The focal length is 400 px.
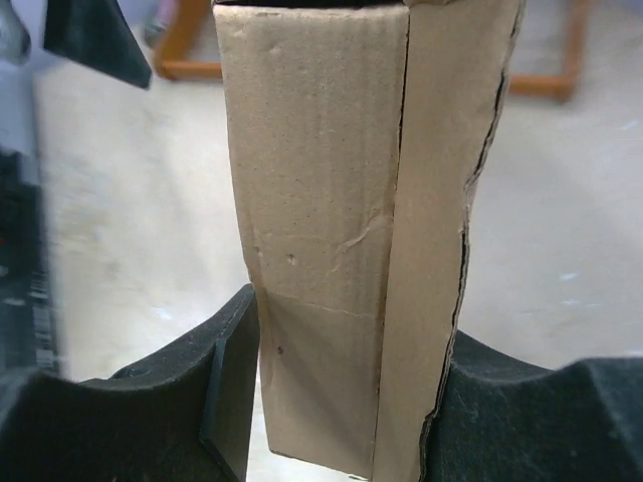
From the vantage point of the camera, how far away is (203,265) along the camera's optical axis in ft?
1.358

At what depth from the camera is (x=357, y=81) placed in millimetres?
88

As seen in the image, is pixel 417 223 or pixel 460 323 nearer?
pixel 417 223

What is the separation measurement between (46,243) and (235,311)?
19.35 inches

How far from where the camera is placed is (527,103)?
39.2 centimetres

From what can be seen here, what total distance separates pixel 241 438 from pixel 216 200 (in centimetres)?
37.2

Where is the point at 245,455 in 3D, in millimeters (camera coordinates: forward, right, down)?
(104, -22, 55)

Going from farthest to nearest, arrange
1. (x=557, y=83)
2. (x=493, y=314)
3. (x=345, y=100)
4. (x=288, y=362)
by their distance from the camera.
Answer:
1. (x=557, y=83)
2. (x=493, y=314)
3. (x=288, y=362)
4. (x=345, y=100)

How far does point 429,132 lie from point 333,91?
0.026 meters

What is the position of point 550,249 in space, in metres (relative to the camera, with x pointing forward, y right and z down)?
(0.335, 0.190, 0.003)

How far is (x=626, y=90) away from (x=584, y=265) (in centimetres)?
18.6

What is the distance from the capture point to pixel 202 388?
7.0 centimetres

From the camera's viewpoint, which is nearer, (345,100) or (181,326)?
(345,100)

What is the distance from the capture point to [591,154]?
1.172 feet

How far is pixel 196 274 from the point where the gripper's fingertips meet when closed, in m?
0.296

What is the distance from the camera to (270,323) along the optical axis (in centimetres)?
13.4

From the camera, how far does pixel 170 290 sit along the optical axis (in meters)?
0.412

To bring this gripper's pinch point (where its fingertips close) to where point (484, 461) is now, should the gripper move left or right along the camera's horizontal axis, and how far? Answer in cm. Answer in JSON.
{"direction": "right", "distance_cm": 2.5}

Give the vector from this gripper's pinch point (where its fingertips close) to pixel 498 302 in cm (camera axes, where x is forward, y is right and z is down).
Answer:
(18.0, 14.4, 3.1)

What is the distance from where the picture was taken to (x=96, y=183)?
499 millimetres

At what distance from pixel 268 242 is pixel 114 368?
0.362m

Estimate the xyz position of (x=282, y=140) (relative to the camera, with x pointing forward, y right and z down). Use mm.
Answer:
(101, -12, -27)

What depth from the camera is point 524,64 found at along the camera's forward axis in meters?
0.407

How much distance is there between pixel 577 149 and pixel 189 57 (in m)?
0.486

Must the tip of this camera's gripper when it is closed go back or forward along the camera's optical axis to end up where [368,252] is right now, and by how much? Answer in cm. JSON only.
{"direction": "back", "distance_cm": 4.3}

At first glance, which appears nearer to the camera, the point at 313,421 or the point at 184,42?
the point at 313,421

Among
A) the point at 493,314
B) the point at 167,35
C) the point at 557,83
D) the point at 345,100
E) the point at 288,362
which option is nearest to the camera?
the point at 345,100
